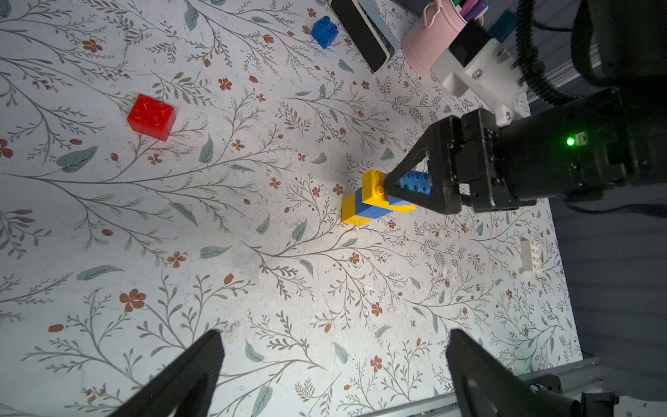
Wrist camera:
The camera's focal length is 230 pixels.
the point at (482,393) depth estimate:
2.9 in
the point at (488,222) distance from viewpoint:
19.4 in
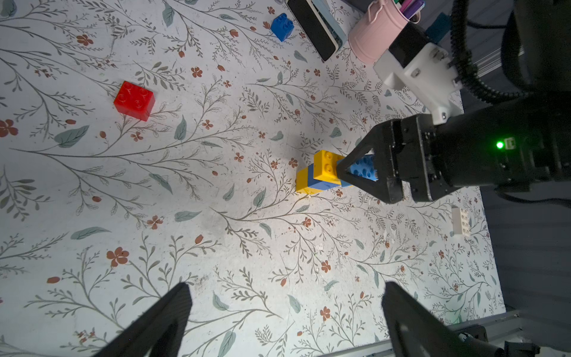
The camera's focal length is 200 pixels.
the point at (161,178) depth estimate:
9.9 in
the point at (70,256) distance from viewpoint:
8.0 in
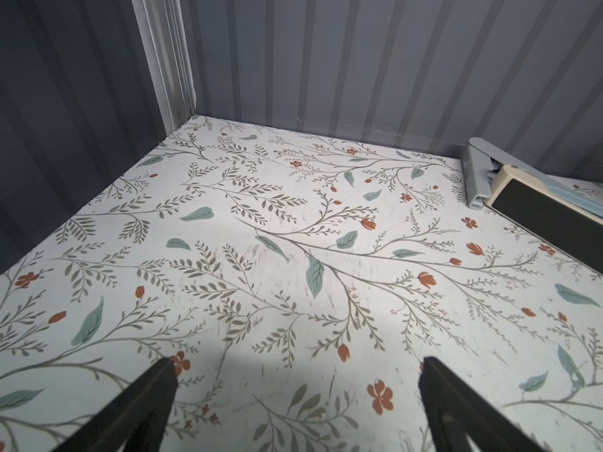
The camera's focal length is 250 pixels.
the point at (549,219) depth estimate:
10.5 in
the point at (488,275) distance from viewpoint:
9.3 in
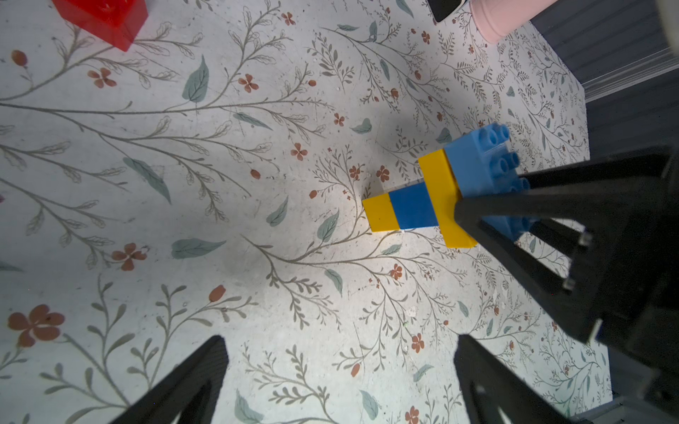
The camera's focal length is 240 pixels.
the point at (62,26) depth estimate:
5.5 in
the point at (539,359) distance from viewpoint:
14.4 in
